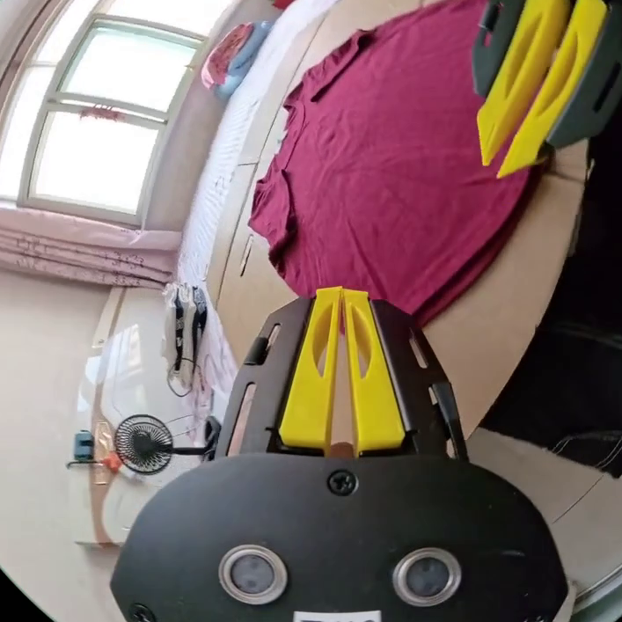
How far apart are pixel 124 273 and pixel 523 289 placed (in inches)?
162.63

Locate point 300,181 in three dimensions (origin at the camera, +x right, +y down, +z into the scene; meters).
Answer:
(-0.035, -0.359, 0.634)

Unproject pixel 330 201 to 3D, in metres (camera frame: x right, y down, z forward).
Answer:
(0.040, -0.241, 0.508)

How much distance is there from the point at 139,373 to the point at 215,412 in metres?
1.520

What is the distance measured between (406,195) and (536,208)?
0.660 ft

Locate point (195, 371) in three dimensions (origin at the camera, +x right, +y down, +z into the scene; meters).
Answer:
(-0.808, 0.429, 1.620)

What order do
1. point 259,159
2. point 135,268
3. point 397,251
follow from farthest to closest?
point 135,268 → point 259,159 → point 397,251

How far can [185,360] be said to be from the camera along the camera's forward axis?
1.600 meters

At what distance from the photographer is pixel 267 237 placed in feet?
2.449

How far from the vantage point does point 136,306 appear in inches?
113.92

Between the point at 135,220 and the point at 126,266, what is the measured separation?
855 millimetres

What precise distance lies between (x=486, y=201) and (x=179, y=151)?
392.7 cm

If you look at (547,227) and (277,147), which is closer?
(547,227)

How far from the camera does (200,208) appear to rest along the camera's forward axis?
95.59 inches

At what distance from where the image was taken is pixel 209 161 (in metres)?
2.571

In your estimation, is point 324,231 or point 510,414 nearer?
point 510,414

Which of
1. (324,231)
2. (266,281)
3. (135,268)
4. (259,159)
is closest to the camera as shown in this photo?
(324,231)

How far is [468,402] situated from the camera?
0.879 ft

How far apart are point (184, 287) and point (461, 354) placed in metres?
1.866

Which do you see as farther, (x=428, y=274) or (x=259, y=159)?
(x=259, y=159)

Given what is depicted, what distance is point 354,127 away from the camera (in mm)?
453

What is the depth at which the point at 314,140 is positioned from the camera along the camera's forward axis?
1.938 feet

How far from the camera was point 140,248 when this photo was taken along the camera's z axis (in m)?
3.015
